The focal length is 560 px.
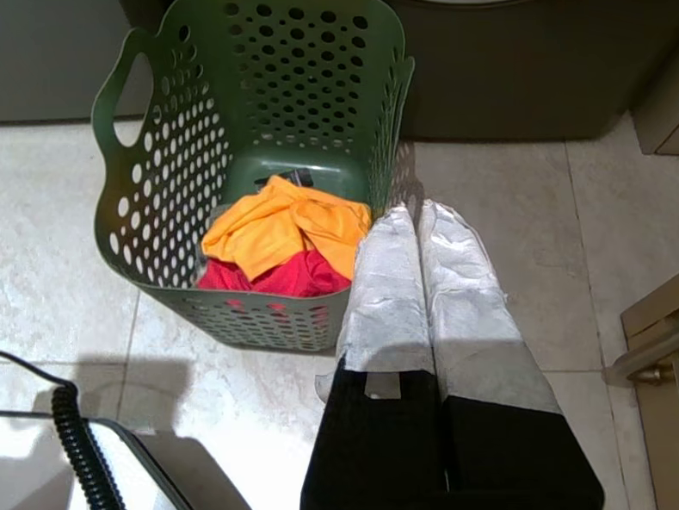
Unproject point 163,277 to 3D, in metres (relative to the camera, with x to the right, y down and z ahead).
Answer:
(-0.213, 0.028, 0.688)

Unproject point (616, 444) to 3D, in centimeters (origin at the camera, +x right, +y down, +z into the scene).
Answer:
(38.7, 26.5, 75.2)

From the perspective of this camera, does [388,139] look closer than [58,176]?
Yes

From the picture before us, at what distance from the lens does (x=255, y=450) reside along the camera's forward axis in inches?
29.32

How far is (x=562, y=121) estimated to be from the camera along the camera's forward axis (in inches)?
35.12

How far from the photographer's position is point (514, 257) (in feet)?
2.853

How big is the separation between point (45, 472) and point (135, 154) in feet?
1.020

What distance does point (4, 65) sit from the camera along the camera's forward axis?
81.6cm

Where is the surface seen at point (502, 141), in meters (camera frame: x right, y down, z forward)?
(0.285, -0.198, 0.953)

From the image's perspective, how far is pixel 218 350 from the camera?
802mm

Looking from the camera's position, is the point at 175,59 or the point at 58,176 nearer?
the point at 175,59

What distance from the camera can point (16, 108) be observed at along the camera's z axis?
0.905 meters

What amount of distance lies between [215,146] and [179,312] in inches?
12.60

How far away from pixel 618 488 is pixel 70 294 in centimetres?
81.8

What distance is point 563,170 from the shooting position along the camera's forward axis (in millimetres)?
935

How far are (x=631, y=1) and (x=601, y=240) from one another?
0.372 metres

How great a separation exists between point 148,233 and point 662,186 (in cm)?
82.8

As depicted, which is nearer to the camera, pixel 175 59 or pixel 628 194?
pixel 175 59

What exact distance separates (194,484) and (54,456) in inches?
10.49

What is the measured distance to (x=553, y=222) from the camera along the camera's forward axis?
89.5cm

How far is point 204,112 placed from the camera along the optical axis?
77.3 cm
